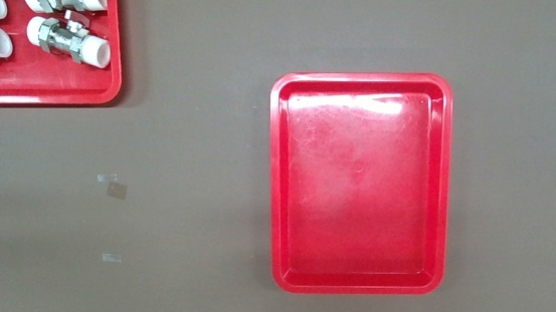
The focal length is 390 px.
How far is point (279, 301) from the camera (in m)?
0.637
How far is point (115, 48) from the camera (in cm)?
56.1
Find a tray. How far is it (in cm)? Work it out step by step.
Position in the image: (360, 141)
Edge pixels: (361, 73), (361, 293)
Apparent size = 293 - 73 = 220 px
True size ≈ 33.1 cm
Distance from the camera = focal length * true size / apparent size = 390 * 33.1 / 220 = 58.7 cm
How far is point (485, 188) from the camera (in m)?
0.605
